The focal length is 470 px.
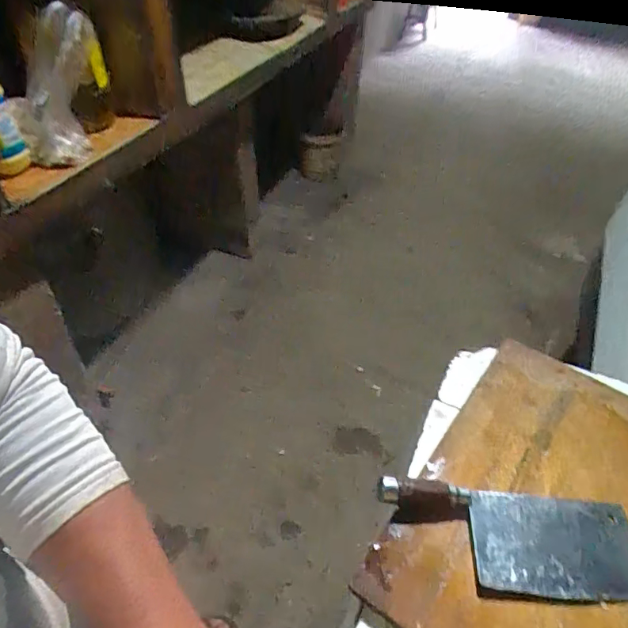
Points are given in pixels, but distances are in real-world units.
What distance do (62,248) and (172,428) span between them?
703 millimetres

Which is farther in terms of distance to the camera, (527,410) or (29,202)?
(29,202)

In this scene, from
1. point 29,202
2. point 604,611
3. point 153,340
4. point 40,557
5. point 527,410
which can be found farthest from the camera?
point 153,340

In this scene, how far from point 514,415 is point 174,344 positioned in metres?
1.186

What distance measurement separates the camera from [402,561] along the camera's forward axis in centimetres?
48.5

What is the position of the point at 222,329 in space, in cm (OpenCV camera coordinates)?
(-31.8, 6.0, 162.3)

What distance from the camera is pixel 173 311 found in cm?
150.1

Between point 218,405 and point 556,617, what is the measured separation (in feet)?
4.295

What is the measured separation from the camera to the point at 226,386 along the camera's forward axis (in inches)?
65.29

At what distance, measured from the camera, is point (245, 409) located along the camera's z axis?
1694mm

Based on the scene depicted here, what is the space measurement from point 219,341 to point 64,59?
896mm

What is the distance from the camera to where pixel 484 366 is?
0.685 meters

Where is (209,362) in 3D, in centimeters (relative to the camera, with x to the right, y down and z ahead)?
(-36.6, 17.5, 163.7)

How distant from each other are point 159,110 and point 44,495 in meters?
1.105

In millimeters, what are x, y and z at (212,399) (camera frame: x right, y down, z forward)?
(-349, 300, 1599)

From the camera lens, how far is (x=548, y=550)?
1.584 ft

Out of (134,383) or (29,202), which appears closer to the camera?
(29,202)

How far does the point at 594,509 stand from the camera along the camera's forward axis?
517 mm

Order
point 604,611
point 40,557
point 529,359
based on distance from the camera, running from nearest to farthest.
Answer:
point 40,557
point 604,611
point 529,359

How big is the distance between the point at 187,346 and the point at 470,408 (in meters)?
1.158

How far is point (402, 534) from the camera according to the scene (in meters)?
0.501

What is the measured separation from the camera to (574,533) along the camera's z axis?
498 millimetres
